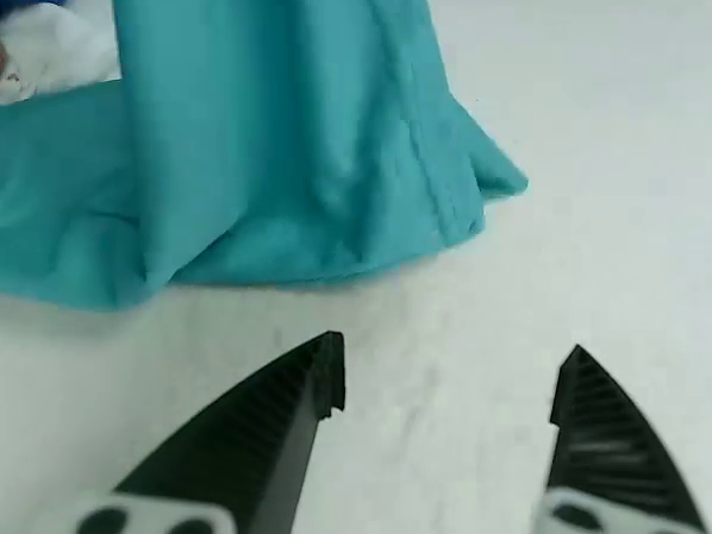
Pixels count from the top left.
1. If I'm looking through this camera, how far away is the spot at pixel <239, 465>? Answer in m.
About 0.089 m
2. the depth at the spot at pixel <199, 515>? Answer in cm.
About 7.6 cm
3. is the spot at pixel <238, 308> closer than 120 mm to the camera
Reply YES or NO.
NO
